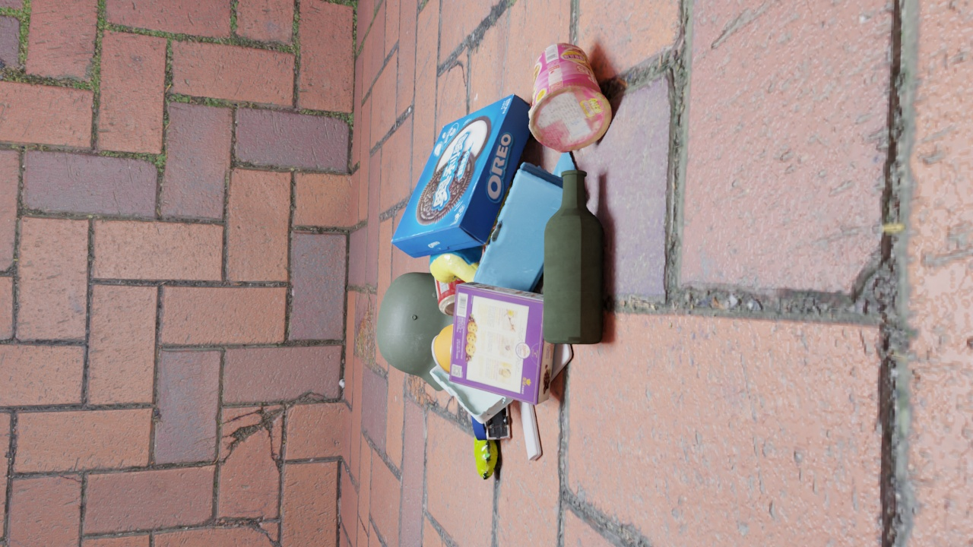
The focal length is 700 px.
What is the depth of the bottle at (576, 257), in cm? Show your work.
Edge pixels: (573, 170), (572, 343)
True size ≈ 20.9 cm
Size in the image = √((573 - 572)² + (343 - 170)²) = 173 px
Depth = focal length · true size / size in the image = 700 · 20.9 / 173 = 84.6 cm
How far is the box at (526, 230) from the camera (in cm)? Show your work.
Edge pixels: (562, 153), (517, 290)
True size ≈ 20.5 cm
Size in the image = √((562 - 517)² + (290 - 153)²) = 144 px
Depth = focal length · true size / size in the image = 700 · 20.5 / 144 = 99.7 cm
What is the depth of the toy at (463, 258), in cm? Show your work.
Edge pixels: (429, 267), (496, 222)
True size ≈ 13.2 cm
Size in the image = √((496 - 429)² + (267 - 222)²) = 81 px
Depth = focal length · true size / size in the image = 700 · 13.2 / 81 = 114.1 cm
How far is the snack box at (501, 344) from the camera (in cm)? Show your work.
Edge pixels: (502, 287), (502, 396)
True size ≈ 15.0 cm
Size in the image = 396 - 287 = 109 px
Depth = focal length · true size / size in the image = 700 · 15.0 / 109 = 96.3 cm
